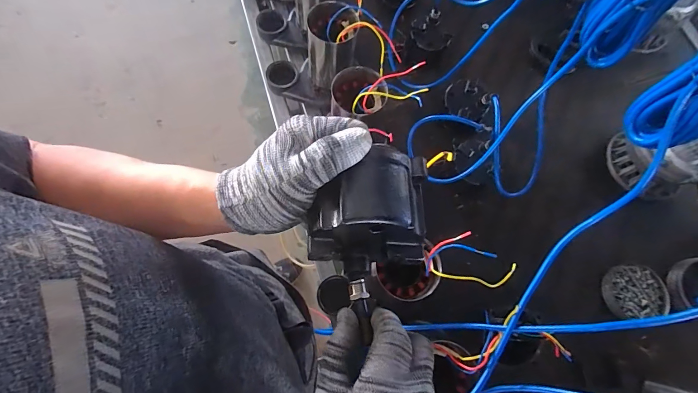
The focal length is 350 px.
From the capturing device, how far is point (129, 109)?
63.13 inches

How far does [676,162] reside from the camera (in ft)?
2.06

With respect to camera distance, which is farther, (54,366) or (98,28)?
(98,28)

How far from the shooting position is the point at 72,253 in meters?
0.21

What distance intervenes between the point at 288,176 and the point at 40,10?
225.3 centimetres

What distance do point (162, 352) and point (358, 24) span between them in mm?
547

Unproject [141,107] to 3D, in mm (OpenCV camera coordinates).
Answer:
(-966, -412, 1616)

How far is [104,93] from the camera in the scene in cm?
160.1

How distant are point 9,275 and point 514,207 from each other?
0.74 metres

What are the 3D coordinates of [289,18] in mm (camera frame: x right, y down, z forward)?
(-135, -401, 782)

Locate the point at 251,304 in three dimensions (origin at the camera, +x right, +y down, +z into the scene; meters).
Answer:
(-0.105, 0.116, 0.373)

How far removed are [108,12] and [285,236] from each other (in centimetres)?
147.1

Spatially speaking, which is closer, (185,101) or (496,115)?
(496,115)

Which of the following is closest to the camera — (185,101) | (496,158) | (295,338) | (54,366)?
(54,366)

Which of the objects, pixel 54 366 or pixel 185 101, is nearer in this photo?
pixel 54 366

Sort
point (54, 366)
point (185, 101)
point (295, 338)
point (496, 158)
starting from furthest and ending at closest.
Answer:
1. point (185, 101)
2. point (496, 158)
3. point (295, 338)
4. point (54, 366)

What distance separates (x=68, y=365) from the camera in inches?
6.85

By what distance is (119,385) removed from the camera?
0.20 metres

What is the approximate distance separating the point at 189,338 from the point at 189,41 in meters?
1.82

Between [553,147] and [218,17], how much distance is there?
1690 millimetres

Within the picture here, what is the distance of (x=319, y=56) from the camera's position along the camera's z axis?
28.76 inches

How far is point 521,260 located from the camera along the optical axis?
67.3cm

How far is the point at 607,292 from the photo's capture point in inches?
25.35
